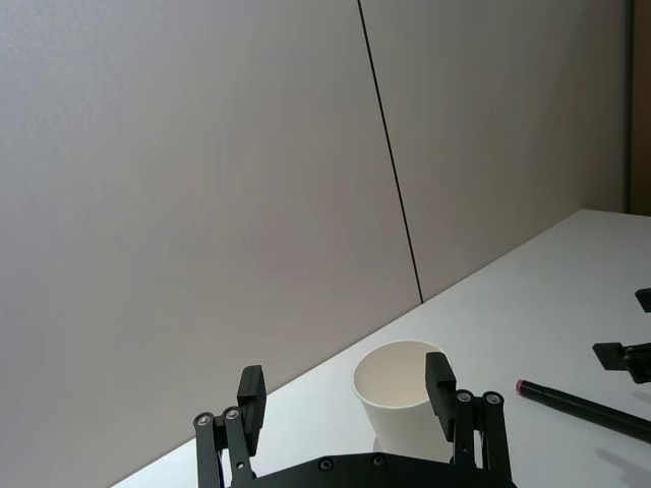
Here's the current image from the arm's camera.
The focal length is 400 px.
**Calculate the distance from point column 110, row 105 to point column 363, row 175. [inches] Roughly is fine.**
12 in

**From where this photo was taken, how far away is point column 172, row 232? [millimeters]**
439 mm

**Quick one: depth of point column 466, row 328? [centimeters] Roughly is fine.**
54 cm

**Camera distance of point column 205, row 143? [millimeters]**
437 mm

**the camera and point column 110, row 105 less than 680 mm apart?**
yes

